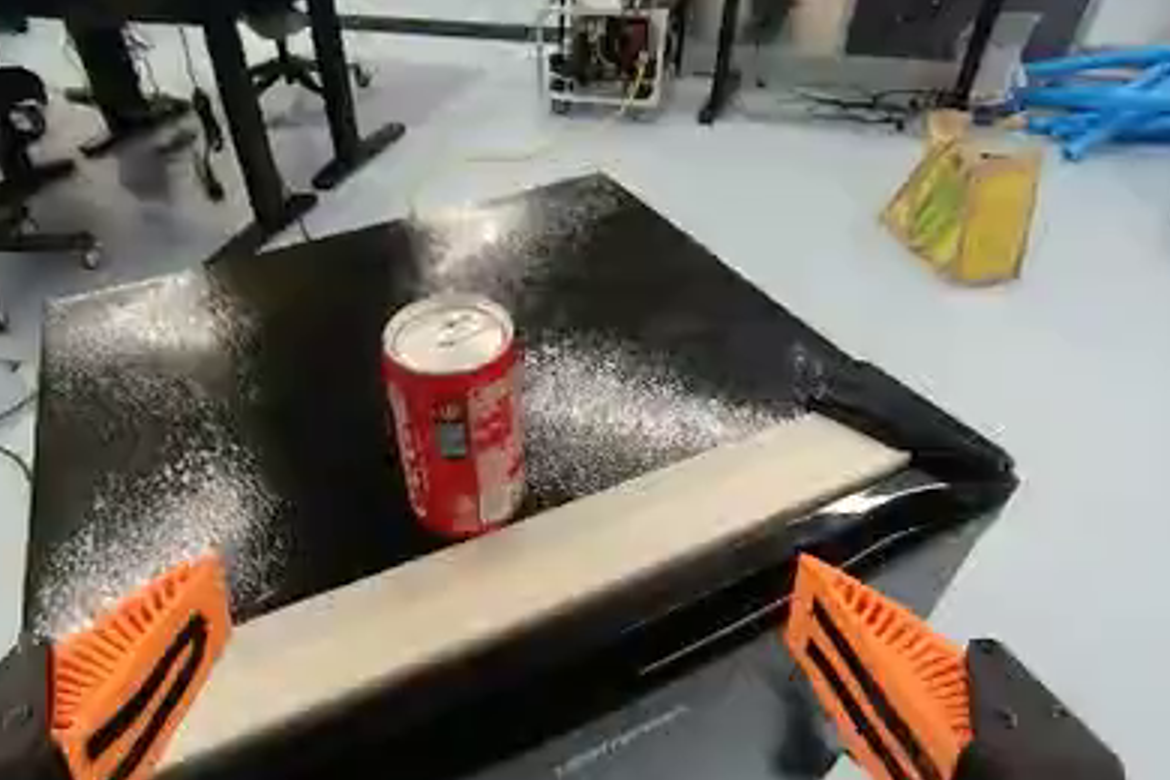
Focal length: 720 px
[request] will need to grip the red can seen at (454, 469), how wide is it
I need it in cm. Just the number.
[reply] 5.5
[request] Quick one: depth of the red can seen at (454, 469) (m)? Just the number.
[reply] 0.314
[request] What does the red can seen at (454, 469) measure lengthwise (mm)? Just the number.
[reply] 116
